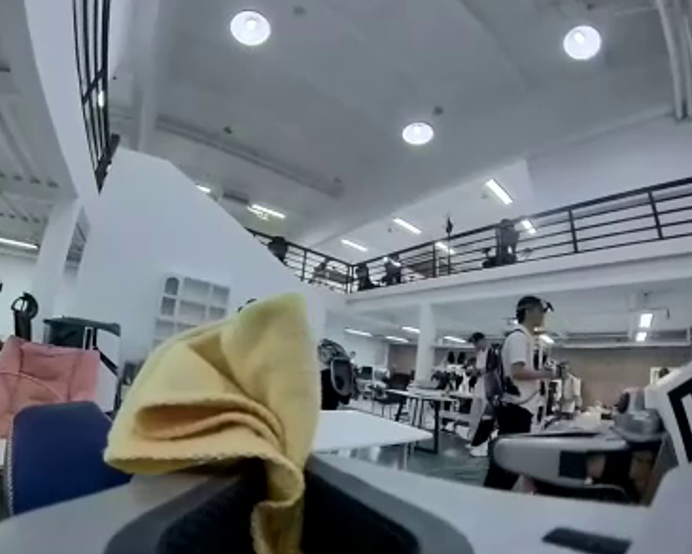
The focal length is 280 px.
So how far away from us is the spot at pixel (428, 363) in this picture, in centimetres?
548 centimeters
Depth to the spot at pixel (171, 235), please. Report lengths in centimetres.
363 centimeters
What's the depth to the spot at pixel (144, 284), in centimetres?
323 centimeters
What's the z-distance of the spot at pixel (173, 322) from the camera, in centimetres?
334 centimeters
